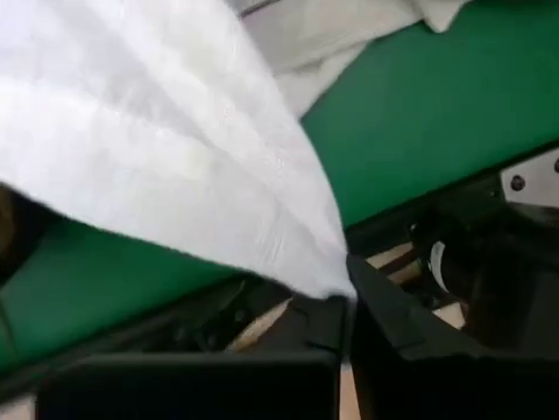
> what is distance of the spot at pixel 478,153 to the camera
around 9.3 in
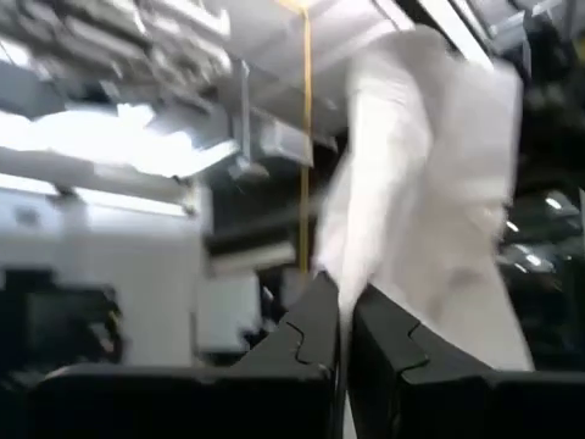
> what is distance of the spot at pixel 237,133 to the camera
around 139.8 in
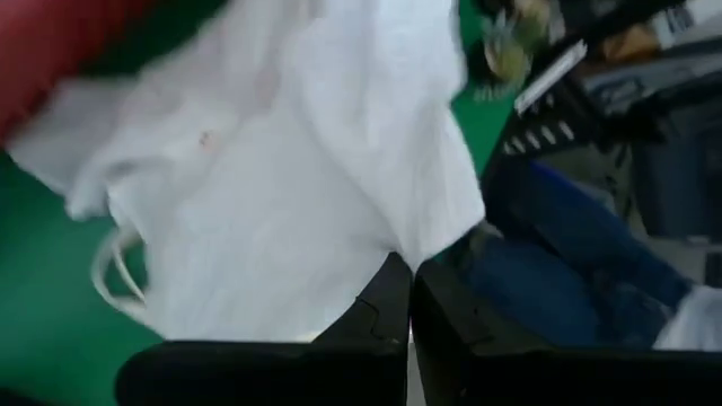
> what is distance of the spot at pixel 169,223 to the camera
around 15.8 in
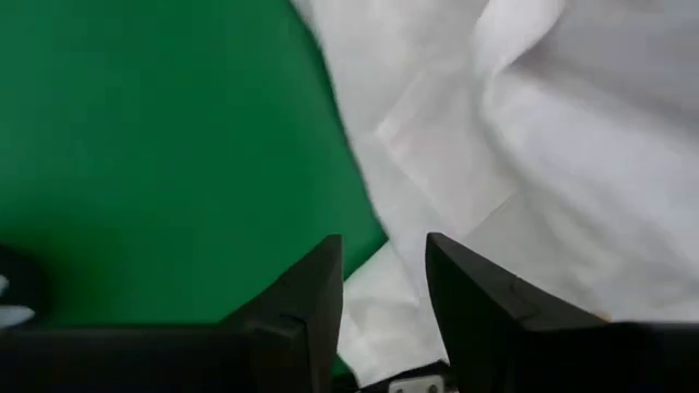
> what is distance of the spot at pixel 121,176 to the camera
around 10.2 in
